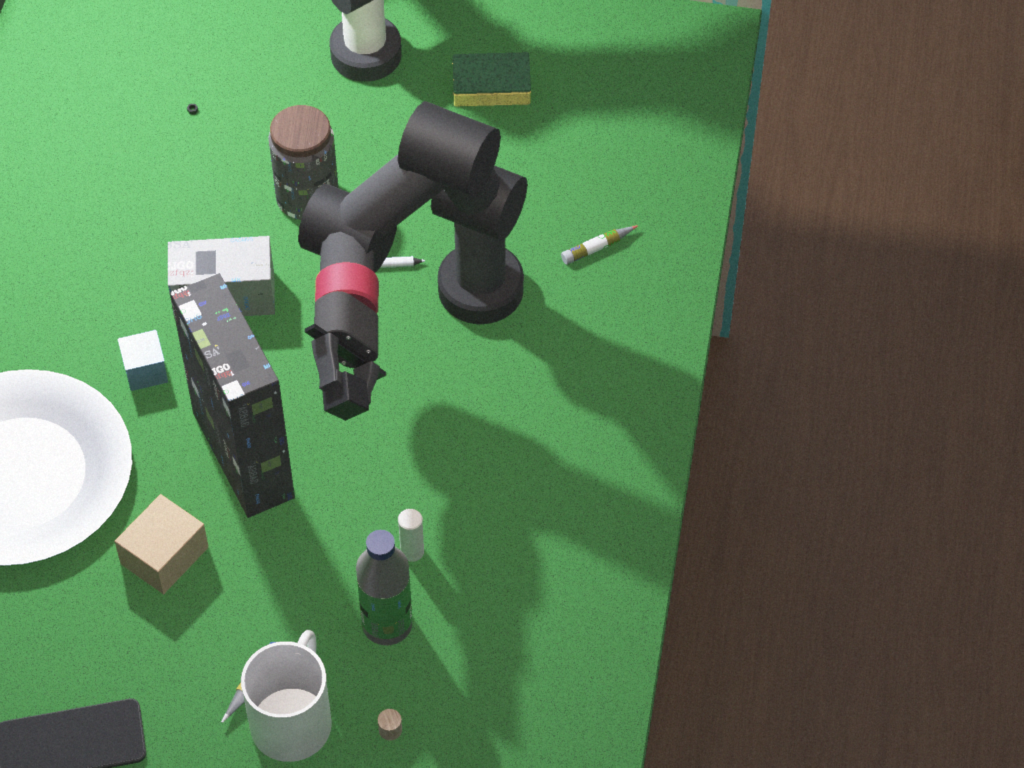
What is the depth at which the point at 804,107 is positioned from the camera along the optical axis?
13.740 feet

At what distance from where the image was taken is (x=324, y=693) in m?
2.642

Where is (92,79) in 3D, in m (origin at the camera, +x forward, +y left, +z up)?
(3.237, 0.540, 0.392)

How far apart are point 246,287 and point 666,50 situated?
0.669 meters

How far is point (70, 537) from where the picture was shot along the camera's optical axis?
9.307ft

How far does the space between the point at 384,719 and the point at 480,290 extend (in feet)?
1.852

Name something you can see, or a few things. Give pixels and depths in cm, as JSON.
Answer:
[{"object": "marker", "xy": [595, 244], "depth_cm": 307.1}, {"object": "cylinder", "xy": [389, 724], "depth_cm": 270.0}]

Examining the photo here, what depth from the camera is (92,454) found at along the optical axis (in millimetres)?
2911

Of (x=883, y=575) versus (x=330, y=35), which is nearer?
(x=330, y=35)

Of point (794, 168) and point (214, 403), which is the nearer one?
point (214, 403)

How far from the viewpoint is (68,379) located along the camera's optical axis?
295.2 cm

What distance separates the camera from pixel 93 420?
293.0 cm

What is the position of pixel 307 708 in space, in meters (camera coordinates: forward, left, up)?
(2.619, 0.213, -0.338)

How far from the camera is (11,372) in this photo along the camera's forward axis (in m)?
2.957

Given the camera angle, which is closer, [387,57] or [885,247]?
[387,57]

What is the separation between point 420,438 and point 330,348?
264mm

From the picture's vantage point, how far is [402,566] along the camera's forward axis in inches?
105.51

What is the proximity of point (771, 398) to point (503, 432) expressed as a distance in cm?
101.4
